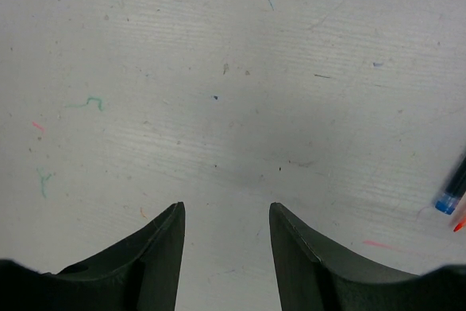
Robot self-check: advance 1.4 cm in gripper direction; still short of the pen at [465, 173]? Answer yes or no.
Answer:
yes
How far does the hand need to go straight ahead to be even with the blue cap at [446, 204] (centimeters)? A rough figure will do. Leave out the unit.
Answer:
2
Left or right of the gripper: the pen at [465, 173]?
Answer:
right
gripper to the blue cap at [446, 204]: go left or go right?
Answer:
right
